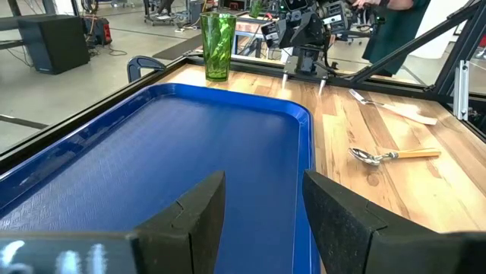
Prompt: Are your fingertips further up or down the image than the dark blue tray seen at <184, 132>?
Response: Down

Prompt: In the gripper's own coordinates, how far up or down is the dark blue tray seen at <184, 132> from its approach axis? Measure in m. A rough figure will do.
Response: Down by 0.08m

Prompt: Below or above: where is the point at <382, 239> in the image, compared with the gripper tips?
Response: Below

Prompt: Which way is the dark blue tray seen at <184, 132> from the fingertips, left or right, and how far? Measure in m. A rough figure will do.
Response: Left by 0.12m

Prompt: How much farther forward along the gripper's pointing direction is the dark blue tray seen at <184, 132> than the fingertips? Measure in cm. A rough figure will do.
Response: 31cm

